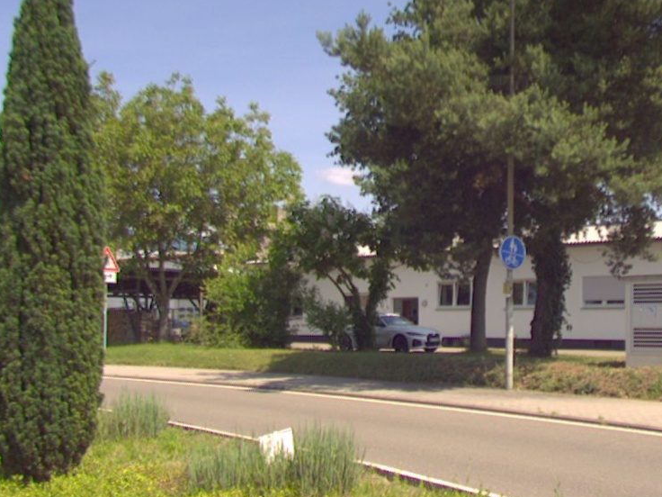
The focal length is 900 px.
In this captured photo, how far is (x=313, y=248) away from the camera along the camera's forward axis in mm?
29178

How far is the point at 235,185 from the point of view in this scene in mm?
36947

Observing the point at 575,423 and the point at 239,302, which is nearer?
the point at 575,423

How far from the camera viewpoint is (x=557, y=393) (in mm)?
15401

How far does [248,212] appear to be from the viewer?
3775 cm

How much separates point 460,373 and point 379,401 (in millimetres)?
2889

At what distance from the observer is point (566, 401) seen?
556 inches

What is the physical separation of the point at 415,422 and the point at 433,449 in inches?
95.8

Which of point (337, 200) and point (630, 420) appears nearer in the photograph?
point (630, 420)

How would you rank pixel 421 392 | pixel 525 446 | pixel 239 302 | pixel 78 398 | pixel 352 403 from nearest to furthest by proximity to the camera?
pixel 78 398
pixel 525 446
pixel 352 403
pixel 421 392
pixel 239 302

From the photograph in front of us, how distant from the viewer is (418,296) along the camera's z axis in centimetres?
4079

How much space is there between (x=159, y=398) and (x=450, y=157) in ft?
26.3

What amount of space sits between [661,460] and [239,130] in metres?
28.4

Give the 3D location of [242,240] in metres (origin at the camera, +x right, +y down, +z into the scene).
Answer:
(-3.58, -0.28, 37.74)

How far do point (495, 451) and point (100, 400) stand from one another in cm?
432

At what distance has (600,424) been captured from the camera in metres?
11.3

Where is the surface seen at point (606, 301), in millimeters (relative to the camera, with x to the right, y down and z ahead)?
(10767, 1982, 34097)

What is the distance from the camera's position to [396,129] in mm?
19623

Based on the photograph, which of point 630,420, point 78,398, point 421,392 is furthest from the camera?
point 421,392

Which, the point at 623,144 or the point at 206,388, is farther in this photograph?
the point at 206,388

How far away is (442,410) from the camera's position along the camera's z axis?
13.8 m

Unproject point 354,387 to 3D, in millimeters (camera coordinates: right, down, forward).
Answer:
(488, 2688, 17735)

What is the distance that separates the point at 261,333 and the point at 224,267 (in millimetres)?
2625
